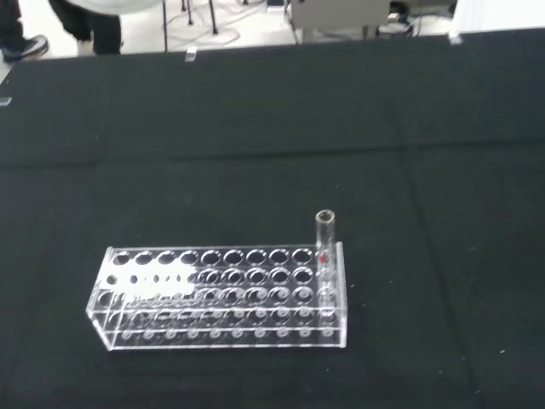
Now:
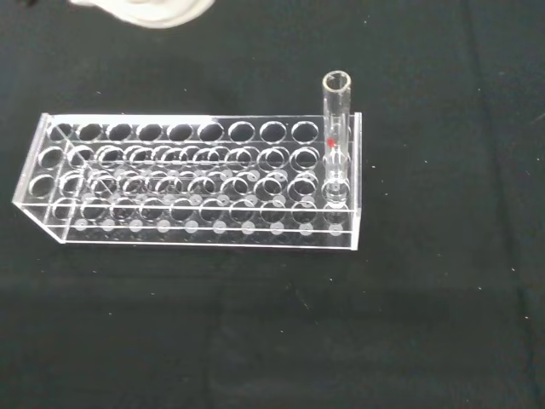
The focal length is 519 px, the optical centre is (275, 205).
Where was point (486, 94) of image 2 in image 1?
[430, 231]
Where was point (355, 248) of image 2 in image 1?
[344, 345]
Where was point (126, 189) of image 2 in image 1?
[167, 302]
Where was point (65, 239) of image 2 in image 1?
[113, 346]
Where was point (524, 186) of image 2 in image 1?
[465, 296]
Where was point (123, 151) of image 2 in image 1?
[167, 273]
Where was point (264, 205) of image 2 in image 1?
[272, 312]
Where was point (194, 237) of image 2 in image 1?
[216, 341]
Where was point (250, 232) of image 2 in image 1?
[261, 333]
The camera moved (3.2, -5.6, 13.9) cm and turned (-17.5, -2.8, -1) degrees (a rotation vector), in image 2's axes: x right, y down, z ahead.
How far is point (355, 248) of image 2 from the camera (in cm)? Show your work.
Match in image 1: (344, 345)
Lens distortion: small
With the camera's turn undone = (344, 345) rotated by (17.5, 2.8, 1) degrees = (366, 185)
Shift in y = 185 - 248 = -63 px
Pixels from centre = 185 - 205 = -20 px
Depth = (focal length * move down - pixels from centre * move ahead) / shift = (519 * (-5.6) - (-20) * 13.9) / (-63) = (-2906.4 - (-278)) / (-63) = -2628.4 / (-63) = 41.7 cm
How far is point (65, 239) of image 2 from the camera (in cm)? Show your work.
Match in image 1: (113, 346)
Lens distortion: small
With the camera's turn undone = (113, 346) rotated by (17.5, 2.8, 1) degrees = (144, 181)
Shift in x = 144 - 65 = 79 px
Pixels from centre = 144 - 275 = -131 px
Depth = (focal length * move right - pixels from centre * move ahead) / shift = (519 * 3.2 - (-131) * 13.9) / 79 = (1660.8 - (-1820.9)) / 79 = 3481.7 / 79 = 44.1 cm
